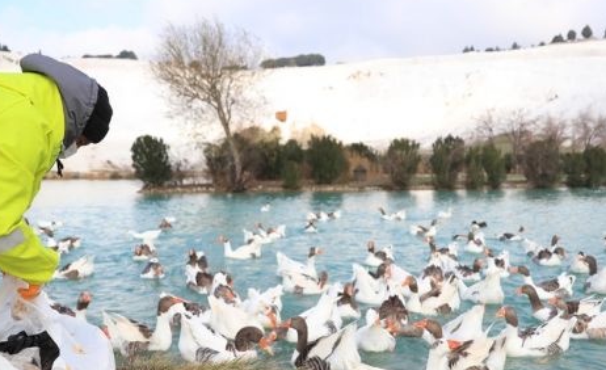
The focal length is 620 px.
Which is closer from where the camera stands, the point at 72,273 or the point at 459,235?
the point at 72,273

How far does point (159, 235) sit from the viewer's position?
16755 millimetres

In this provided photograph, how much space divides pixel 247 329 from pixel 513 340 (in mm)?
3048

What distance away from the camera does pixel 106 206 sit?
2410 centimetres

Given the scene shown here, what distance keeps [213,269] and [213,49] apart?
20265mm

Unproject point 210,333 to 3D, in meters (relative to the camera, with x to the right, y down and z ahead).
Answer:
(-1.01, 1.63, 6.84)

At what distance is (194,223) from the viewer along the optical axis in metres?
19.5

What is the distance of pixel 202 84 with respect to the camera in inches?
1228

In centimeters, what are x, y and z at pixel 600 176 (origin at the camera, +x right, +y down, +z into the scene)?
(1348, -39, 2787)

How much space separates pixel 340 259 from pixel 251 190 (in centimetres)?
1673

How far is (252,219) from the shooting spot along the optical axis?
20.0m

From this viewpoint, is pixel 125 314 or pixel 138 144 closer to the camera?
pixel 125 314

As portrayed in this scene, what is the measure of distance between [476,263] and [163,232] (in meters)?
9.18

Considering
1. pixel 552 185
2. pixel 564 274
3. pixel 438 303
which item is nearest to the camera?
pixel 438 303

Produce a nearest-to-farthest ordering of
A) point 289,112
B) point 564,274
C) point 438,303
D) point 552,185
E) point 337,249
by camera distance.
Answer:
point 438,303 → point 564,274 → point 337,249 → point 552,185 → point 289,112

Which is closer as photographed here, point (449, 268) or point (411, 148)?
point (449, 268)

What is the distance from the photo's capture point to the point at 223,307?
7.77m

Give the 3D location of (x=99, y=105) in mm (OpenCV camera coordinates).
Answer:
(-938, -365, 2884)

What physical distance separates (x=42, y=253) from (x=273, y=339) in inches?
195

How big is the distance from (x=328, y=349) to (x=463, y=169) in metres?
24.4

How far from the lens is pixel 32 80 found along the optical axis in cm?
266

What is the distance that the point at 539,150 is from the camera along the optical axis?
93.4 feet

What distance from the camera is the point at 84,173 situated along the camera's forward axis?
3930 cm
